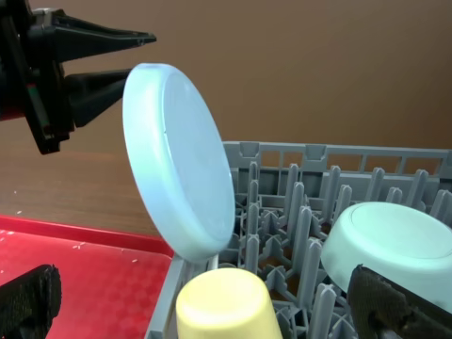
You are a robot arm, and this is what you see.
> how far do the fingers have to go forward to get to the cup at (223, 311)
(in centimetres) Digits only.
5
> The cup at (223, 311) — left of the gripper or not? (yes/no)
no
